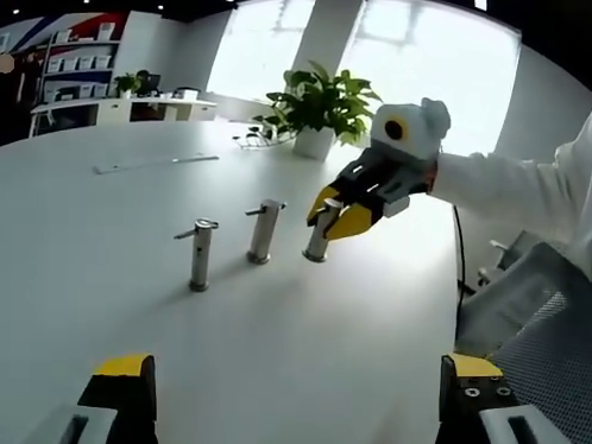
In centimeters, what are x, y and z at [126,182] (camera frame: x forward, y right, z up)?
(34.0, -27.3, 7.3)

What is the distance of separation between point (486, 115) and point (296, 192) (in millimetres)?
2336

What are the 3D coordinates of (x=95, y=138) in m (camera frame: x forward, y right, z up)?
(0.534, -0.577, 0.266)

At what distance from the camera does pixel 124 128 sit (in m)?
0.69

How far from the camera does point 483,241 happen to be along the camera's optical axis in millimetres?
1882

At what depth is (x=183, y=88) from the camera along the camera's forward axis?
10.785 feet

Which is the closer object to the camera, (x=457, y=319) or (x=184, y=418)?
(x=184, y=418)

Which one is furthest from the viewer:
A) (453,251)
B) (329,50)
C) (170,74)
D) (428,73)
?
(170,74)

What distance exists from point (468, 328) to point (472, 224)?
2.19 meters

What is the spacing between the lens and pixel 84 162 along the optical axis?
37.3 centimetres

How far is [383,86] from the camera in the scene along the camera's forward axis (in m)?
2.21

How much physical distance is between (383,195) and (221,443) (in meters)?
0.25

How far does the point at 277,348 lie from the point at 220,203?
0.804 feet

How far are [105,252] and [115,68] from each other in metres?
5.39

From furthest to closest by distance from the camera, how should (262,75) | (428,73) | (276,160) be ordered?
(262,75), (428,73), (276,160)

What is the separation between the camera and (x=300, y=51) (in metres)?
2.56

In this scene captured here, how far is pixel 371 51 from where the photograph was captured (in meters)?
2.17

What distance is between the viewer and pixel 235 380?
13.7cm

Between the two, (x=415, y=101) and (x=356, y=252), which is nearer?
(x=356, y=252)

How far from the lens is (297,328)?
195mm

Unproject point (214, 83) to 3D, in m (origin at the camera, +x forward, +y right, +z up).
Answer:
(3.615, -1.332, 2.356)

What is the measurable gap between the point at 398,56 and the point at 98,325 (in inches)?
113.28
